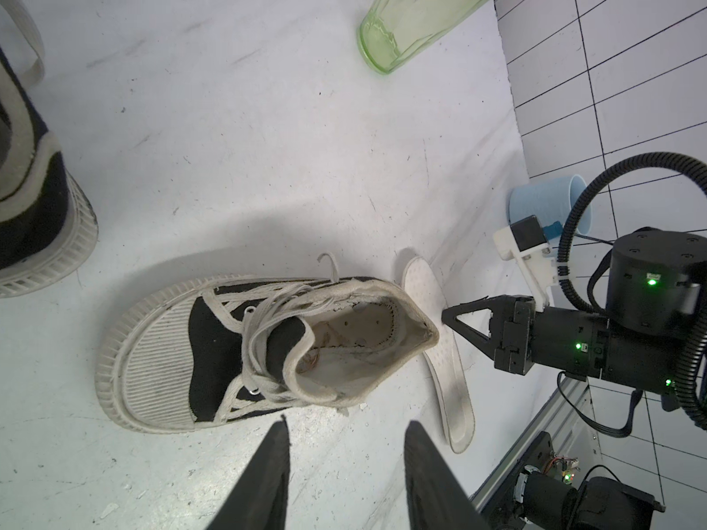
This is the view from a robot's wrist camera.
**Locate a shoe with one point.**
(150,358)

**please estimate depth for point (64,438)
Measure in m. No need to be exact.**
0.17

